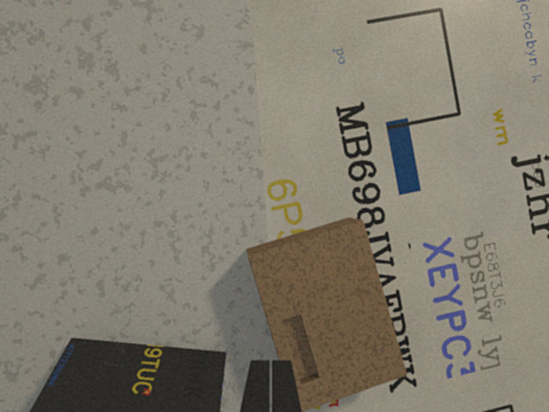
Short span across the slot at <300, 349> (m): 0.01 metres
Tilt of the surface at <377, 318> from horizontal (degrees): 0°
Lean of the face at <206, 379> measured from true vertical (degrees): 26°
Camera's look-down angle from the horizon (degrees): 85°
